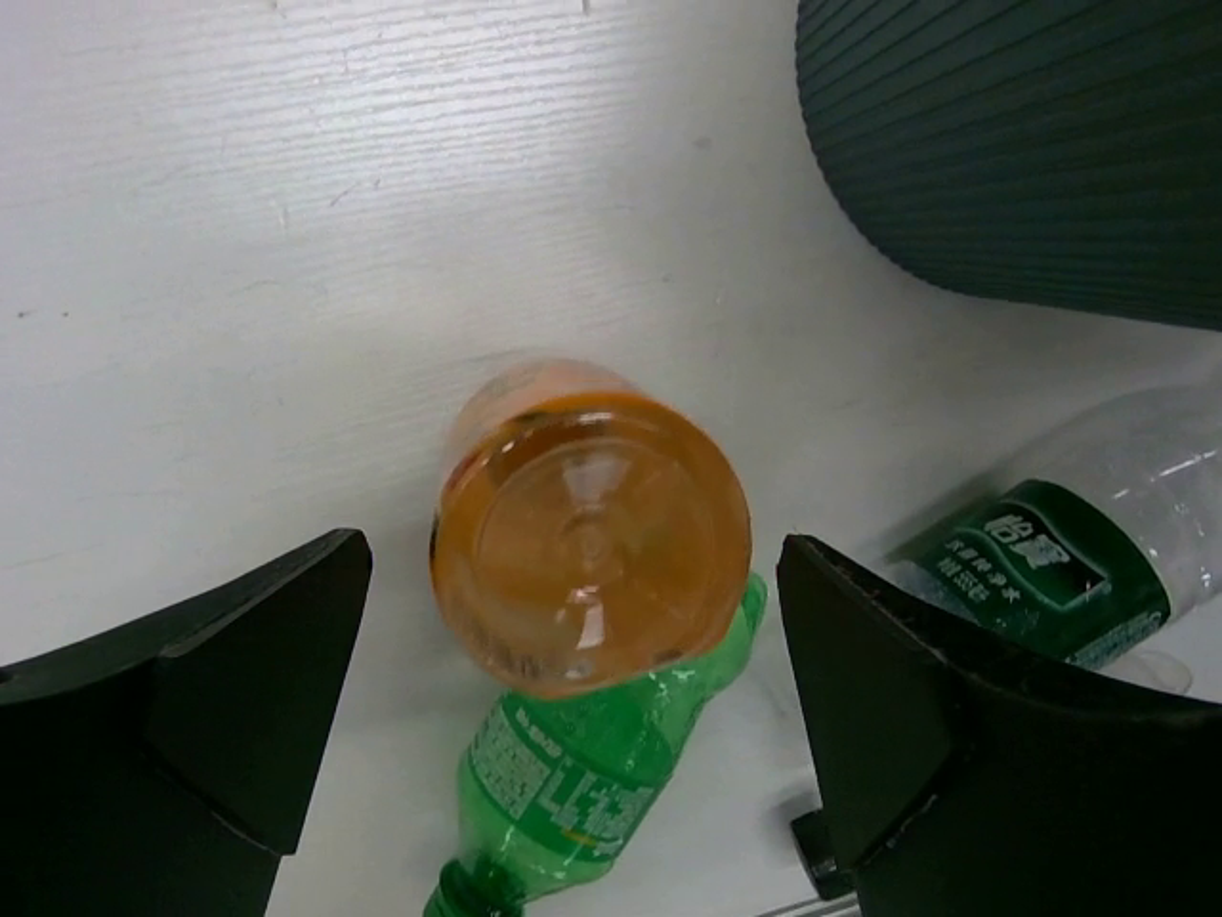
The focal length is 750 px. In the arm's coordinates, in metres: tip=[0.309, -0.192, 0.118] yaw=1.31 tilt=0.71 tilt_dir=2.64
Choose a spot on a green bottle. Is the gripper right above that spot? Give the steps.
Green bottle: pixel (562, 778)
Spot straight below the gripper: (569, 550)
Gap right in the image ≈ 0.005 m
Gap up in the image ≈ -0.085 m
Image right, in the arm's axes = (cos(yaw), sin(yaw)) = (cos(1.31), sin(1.31)) = (0.258, 0.966)
Image up, in the arm's axes = (-sin(yaw), cos(yaw)) = (-0.966, 0.258)
Move = gap right · image right + gap up · image up = 0.005 · (0.258, 0.966) + (-0.085) · (-0.966, 0.258) = (0.083, -0.017) m
New position = tip + move = (0.309, -0.192) + (0.083, -0.017) = (0.392, -0.209) m
Distance to move = √(0.083² + (-0.017)²) = 0.085 m
Lined up (within 0.02 m)? 0.085 ≥ 0.02, so no
